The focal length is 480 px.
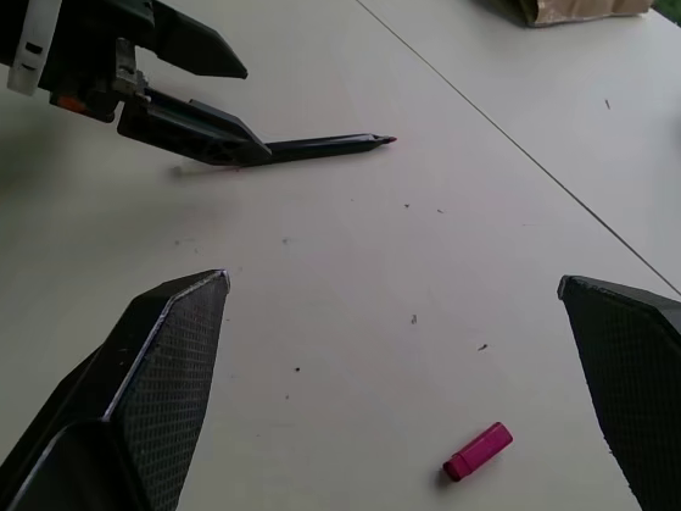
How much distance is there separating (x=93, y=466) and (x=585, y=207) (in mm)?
330

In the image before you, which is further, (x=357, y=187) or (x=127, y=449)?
(x=357, y=187)

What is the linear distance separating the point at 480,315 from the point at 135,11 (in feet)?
0.694

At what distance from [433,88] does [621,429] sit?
32.7cm

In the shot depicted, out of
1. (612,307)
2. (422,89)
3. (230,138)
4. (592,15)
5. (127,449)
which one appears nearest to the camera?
(127,449)

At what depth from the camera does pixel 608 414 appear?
86 millimetres

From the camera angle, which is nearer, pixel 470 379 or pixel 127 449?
pixel 127 449

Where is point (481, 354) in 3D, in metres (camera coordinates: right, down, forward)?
(0.068, 0.048, 0.232)

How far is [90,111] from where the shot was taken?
20.9 cm

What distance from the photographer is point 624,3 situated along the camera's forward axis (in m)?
0.512

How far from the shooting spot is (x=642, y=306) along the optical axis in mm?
77

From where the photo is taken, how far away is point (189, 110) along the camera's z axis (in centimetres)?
22.7

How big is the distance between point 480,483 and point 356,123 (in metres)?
0.225

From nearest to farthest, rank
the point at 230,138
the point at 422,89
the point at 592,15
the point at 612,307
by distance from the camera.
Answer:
the point at 612,307
the point at 230,138
the point at 422,89
the point at 592,15

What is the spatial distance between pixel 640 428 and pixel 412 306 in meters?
0.166

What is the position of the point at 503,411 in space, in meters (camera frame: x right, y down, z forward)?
(0.073, 0.070, 0.215)

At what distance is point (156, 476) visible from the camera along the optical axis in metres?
0.065

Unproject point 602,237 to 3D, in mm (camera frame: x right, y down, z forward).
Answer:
(165, -12, 305)

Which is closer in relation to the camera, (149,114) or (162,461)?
(162,461)

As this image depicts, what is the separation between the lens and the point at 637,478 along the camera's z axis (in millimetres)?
76

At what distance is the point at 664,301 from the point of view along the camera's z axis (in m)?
0.078

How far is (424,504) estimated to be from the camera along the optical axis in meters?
0.183

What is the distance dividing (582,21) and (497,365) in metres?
0.440
